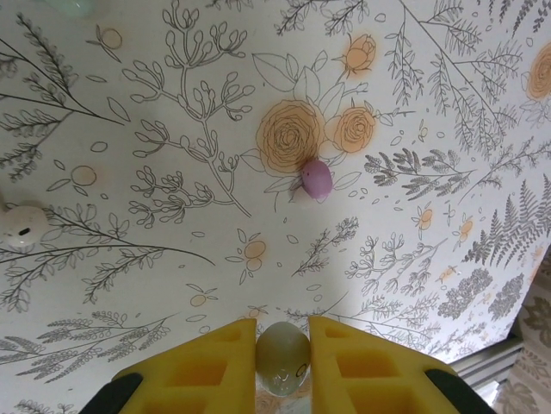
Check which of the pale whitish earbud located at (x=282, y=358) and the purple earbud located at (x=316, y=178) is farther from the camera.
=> The purple earbud
